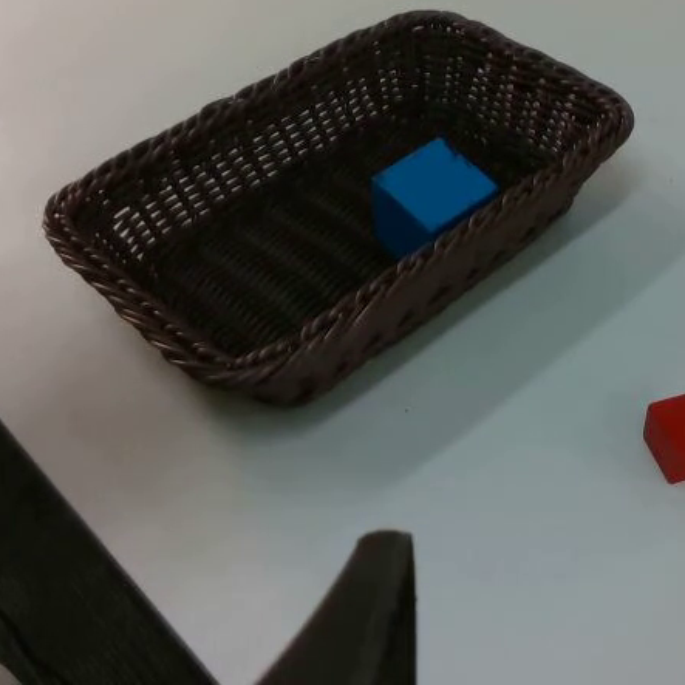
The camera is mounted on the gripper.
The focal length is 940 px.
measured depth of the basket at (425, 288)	472 mm
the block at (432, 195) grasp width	66 mm
